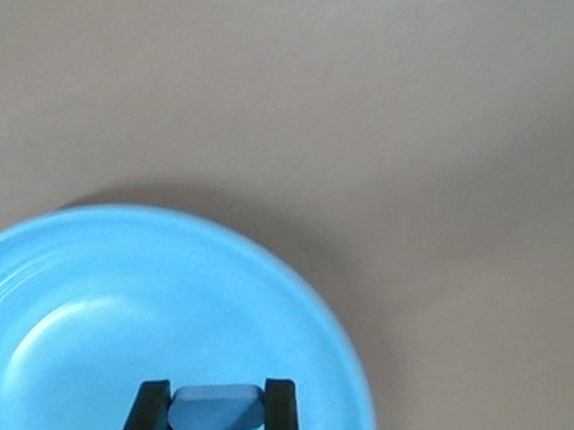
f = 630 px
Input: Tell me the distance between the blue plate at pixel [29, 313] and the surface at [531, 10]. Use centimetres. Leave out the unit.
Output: 23.6
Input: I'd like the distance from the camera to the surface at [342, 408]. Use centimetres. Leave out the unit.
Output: 25.3
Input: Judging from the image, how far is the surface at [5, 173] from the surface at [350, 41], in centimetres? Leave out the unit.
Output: 15.1
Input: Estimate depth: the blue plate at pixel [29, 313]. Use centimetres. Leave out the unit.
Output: 25.4
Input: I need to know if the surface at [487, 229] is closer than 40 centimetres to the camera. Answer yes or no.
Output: yes
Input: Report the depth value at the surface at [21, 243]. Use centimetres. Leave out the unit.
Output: 23.8
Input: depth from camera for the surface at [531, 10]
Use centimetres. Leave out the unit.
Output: 24.6
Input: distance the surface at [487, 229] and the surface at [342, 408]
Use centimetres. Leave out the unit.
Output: 9.4
